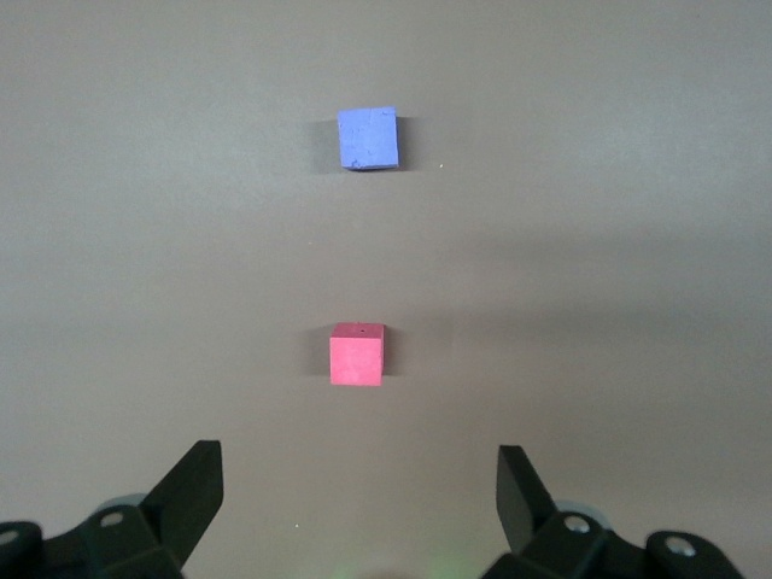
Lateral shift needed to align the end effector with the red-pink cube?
0.030m left
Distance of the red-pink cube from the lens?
0.543m
